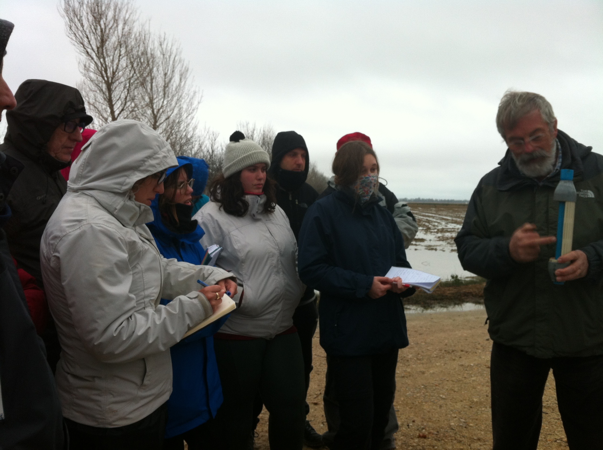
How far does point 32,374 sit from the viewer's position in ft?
3.93

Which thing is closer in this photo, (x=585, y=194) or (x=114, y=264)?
(x=114, y=264)

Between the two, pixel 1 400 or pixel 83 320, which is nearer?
pixel 1 400

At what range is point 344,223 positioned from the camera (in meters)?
2.71

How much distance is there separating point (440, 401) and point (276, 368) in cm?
214

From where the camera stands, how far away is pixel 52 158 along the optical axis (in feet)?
7.81

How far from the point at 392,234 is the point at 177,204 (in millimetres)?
1366

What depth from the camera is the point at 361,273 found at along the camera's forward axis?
2.61 metres

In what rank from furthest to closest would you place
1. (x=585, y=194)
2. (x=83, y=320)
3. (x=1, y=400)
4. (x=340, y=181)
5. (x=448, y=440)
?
(x=448, y=440) → (x=340, y=181) → (x=585, y=194) → (x=83, y=320) → (x=1, y=400)

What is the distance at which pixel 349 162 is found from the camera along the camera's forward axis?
9.08 feet

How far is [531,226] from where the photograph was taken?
2246 millimetres

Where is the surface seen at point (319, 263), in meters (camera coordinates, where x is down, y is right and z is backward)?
(0.22, 0.10, -2.62)

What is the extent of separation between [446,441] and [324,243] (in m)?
1.87

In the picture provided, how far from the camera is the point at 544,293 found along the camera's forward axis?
235cm

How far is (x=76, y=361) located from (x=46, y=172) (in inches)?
45.2

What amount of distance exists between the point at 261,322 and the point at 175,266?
0.65 meters

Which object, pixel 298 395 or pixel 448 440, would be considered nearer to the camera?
pixel 298 395

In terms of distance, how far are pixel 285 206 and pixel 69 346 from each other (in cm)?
203

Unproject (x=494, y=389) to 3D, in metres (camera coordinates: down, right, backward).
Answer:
(0.92, 1.08, -2.56)

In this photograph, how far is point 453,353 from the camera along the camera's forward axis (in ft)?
17.7

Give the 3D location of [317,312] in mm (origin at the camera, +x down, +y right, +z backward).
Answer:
(665, 119, -3477)

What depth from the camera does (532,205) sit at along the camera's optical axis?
244cm

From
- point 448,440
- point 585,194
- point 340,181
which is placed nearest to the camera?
point 585,194
